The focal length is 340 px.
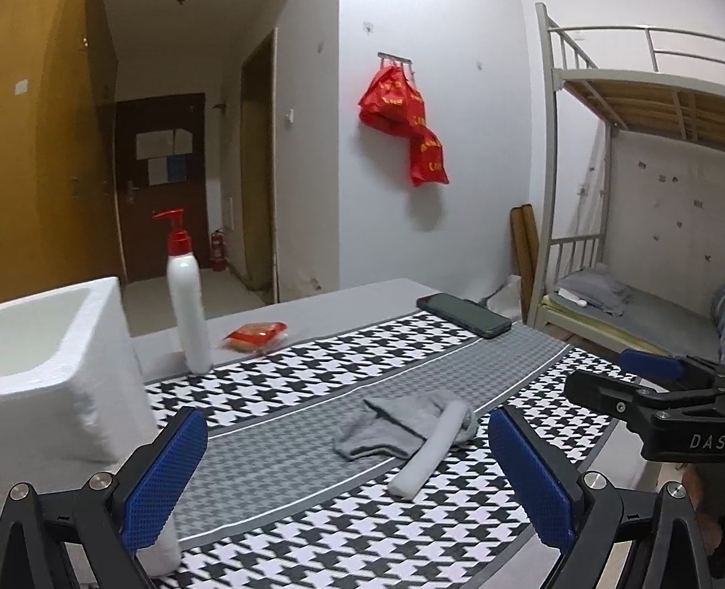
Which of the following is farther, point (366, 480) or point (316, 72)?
point (316, 72)

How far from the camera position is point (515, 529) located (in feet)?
0.617

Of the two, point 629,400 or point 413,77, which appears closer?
point 629,400

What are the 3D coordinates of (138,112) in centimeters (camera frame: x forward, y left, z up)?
(266.7, 234.2, 197.9)

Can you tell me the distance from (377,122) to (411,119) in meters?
0.160

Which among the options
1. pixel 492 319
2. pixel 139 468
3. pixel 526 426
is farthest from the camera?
pixel 492 319

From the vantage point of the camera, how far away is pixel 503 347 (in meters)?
0.459

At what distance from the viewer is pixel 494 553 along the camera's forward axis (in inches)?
6.71

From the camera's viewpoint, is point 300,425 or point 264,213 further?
point 264,213

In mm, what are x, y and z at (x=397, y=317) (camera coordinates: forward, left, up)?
(553, -57, -38)

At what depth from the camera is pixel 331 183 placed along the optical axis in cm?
145.2

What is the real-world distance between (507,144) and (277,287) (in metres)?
1.831

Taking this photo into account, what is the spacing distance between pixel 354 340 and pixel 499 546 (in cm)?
34.1

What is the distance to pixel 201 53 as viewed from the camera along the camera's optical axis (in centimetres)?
279.3

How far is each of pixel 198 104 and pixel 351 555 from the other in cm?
404.8

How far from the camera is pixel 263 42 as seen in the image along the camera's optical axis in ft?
6.018

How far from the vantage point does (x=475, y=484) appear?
235 millimetres

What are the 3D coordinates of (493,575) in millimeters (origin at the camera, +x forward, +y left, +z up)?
(154, -89, -182)

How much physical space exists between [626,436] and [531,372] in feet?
0.518

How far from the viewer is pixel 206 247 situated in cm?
356.9

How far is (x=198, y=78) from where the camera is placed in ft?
9.505

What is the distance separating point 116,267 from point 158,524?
3433mm

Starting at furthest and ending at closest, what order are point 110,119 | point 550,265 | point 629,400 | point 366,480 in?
point 110,119, point 550,265, point 366,480, point 629,400
